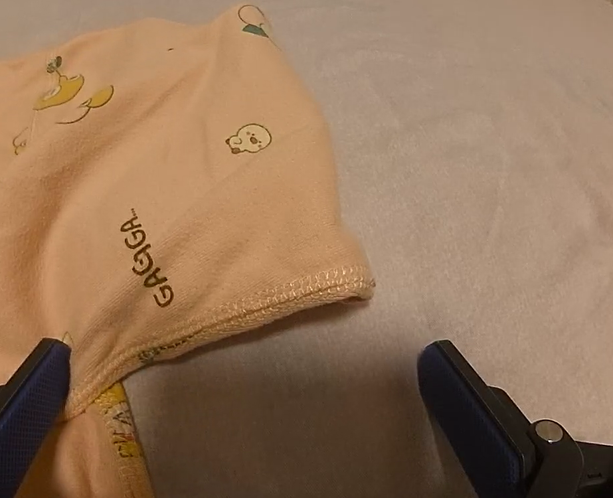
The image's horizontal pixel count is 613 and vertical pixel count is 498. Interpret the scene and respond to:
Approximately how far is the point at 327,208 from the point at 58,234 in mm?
81

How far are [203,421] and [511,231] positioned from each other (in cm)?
11.7

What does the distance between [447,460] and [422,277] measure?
54 millimetres

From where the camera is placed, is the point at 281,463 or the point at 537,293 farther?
the point at 537,293

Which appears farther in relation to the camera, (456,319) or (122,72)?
(122,72)

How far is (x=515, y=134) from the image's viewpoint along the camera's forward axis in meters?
0.168

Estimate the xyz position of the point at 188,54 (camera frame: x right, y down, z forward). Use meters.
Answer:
(-0.048, -0.083, 0.155)

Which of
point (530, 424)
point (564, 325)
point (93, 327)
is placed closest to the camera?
point (530, 424)

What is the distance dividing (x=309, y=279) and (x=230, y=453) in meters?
0.046

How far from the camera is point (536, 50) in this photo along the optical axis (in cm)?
23.2

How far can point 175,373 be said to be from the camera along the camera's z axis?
0.097 metres

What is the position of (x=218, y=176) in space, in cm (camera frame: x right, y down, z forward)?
(-2.5, -2.1, 11.4)

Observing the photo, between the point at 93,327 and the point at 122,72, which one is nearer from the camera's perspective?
the point at 93,327

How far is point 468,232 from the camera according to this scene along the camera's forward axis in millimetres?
132

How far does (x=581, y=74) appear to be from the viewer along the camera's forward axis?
0.731 feet

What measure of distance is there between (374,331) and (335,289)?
19mm

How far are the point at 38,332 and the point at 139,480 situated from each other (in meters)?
0.049

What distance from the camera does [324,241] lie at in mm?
105

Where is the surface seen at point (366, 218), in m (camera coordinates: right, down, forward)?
(0.019, -0.010, 0.131)

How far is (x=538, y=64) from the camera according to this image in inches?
8.59

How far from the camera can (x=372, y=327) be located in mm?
110

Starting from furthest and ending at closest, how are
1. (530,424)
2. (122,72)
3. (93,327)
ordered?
(122,72), (93,327), (530,424)

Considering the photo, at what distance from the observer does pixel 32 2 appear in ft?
0.788
